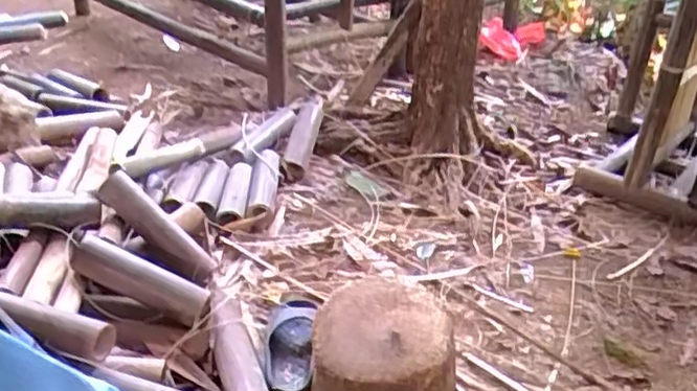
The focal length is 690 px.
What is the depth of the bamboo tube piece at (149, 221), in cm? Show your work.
Edge pixels: (107, 176), (211, 274)
Actual size: about 32.7 cm
Size in pixels = sqrt((211 - 107)^2 + (274 - 176)^2) = 143 px
Depth = focal length * actual size / size in pixels = 690 * 32.7 / 143 = 157.8 cm
